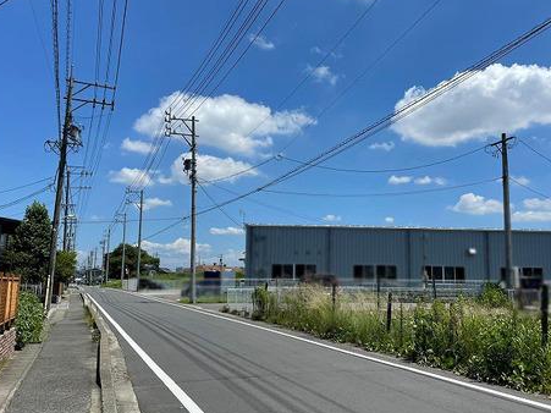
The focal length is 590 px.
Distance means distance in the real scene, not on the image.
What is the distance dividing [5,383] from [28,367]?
2.04 metres

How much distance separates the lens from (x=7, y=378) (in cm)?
1086

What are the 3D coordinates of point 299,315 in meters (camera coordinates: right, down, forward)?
(0.87, 3.81, 20.87)

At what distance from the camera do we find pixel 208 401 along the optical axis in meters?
8.78

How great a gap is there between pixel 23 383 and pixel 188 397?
3.24m

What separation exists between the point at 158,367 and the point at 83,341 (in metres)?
6.54

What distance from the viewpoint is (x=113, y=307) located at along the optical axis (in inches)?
1495

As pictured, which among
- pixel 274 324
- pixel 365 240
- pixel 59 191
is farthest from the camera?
pixel 365 240

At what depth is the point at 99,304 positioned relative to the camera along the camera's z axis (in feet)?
136

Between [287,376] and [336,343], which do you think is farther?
[336,343]

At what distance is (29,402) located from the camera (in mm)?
8883

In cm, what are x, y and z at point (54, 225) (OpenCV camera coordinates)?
(-993, 84, 2751)

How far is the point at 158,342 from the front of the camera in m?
16.8

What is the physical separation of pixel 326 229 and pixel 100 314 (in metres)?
18.7

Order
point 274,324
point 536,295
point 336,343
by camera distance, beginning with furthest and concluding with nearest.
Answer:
point 274,324 > point 336,343 > point 536,295

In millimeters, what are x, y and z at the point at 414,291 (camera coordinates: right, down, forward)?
(4282, 2610, 18134)

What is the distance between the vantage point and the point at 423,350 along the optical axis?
1280 centimetres

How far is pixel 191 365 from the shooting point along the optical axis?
12.3m

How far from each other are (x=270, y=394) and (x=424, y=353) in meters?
4.79

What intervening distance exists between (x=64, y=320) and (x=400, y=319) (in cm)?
1697

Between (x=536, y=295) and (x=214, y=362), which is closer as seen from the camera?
(x=536, y=295)

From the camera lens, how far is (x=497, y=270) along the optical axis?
99.3 inches
